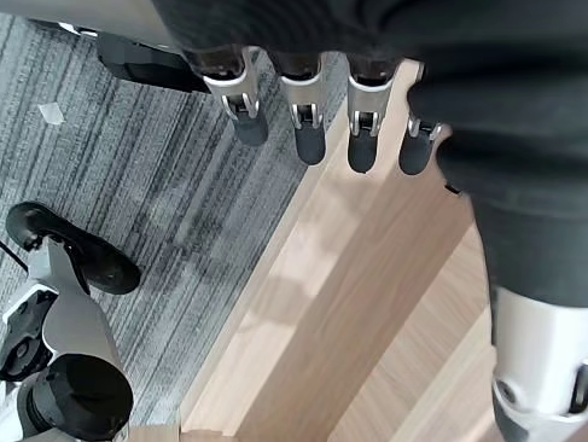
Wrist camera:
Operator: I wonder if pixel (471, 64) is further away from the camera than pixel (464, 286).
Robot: No.
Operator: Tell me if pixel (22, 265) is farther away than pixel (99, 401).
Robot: Yes.
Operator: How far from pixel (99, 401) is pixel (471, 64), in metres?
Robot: 0.370m.
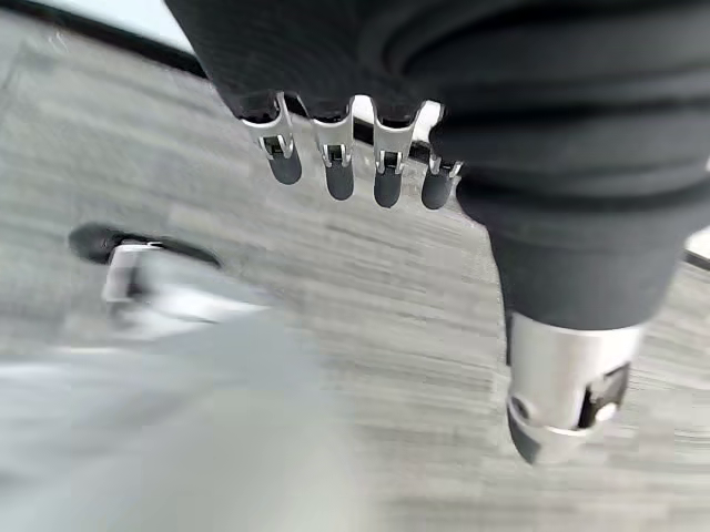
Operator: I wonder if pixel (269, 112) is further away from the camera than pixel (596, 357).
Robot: Yes.
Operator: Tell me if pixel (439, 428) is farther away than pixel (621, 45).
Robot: Yes.
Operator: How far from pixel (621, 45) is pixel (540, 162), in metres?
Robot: 0.014m.
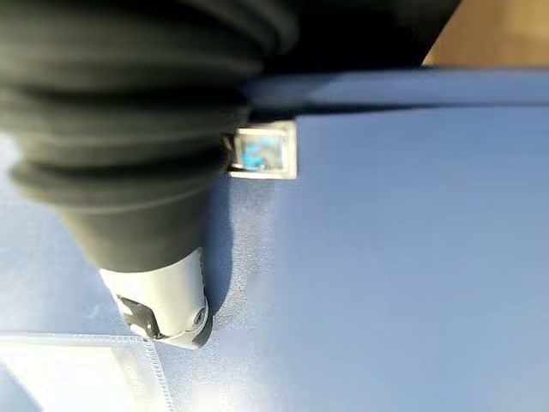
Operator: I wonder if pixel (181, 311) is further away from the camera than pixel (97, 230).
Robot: Yes.
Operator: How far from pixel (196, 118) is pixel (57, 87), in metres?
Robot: 0.051m.
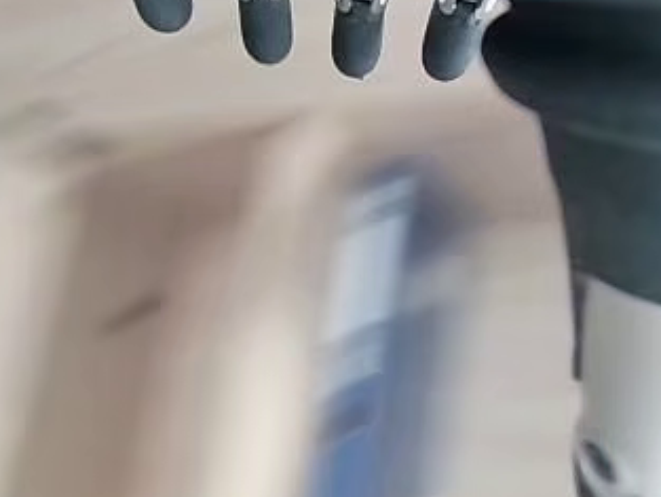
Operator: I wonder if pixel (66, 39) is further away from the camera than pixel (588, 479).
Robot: Yes.
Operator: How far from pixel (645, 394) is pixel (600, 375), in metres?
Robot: 0.005m.
